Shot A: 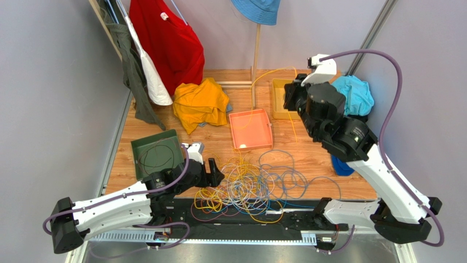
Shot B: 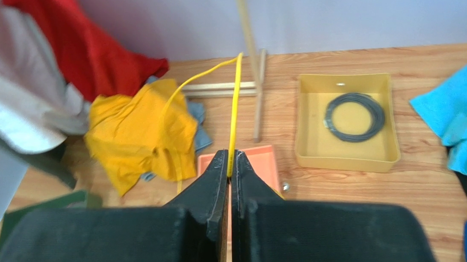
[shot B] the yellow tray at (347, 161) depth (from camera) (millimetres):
519
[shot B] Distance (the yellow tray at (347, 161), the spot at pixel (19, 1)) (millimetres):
786
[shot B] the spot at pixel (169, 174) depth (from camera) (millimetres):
574
